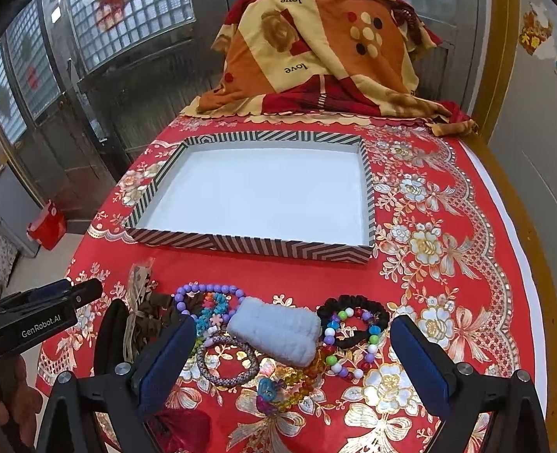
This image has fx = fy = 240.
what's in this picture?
A table with a red floral cloth holds an open white box, a pale grey-blue lump and a spread of beaded jewelry, with a folded orange and dark red blanket at the back and black gripper fingers in the foreground.

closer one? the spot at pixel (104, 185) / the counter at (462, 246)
The counter at (462, 246), I think.

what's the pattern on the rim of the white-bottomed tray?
Black and white diagonal stripes

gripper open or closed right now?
Open

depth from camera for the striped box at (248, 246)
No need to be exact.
27 centimeters, roughly.

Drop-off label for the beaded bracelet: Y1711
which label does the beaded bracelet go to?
The beaded bracelet goes to Y1711.

